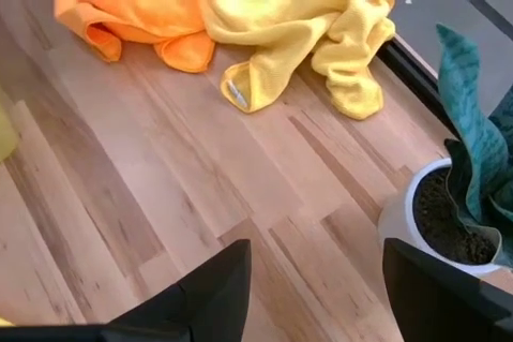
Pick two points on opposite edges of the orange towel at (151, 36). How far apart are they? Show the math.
Physical span ≈ 13.6 cm
Edge pixels: (80, 36), (208, 36)
Span in pixels = 208 - 80 = 128 px
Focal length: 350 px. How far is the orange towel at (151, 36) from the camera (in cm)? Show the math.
Depth = focal length · physical span / span in pixels = 350 · 13.6 / 128 = 37.2 cm
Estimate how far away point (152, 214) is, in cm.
34.0
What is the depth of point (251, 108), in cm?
37.9
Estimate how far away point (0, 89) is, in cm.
37.8
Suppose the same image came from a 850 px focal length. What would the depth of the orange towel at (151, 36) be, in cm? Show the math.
Depth = focal length · physical span / span in pixels = 850 · 13.6 / 128 = 90.3 cm
